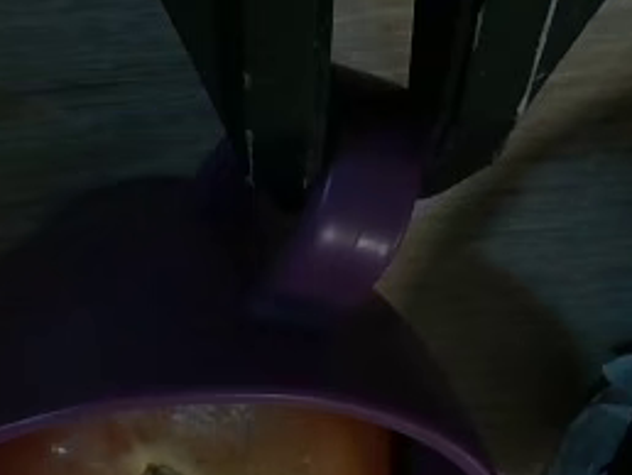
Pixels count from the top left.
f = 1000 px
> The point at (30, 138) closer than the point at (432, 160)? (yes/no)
no
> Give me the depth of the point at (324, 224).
The point at (324, 224) lies at roughly 3 inches from the camera.
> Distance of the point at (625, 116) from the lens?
The distance between the lens and the point at (625, 116) is 8 inches.
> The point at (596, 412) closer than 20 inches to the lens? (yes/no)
yes
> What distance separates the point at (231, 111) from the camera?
Relative to the camera, the point at (231, 111) sits at a depth of 3 inches.
